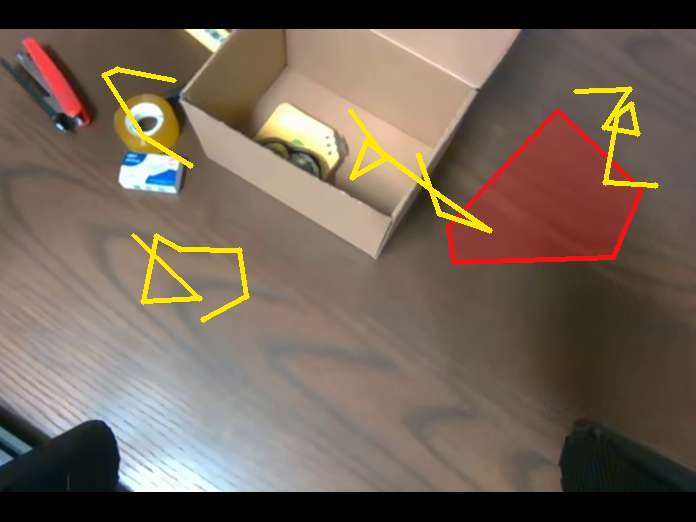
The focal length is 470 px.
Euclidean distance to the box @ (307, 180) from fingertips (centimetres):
29.0
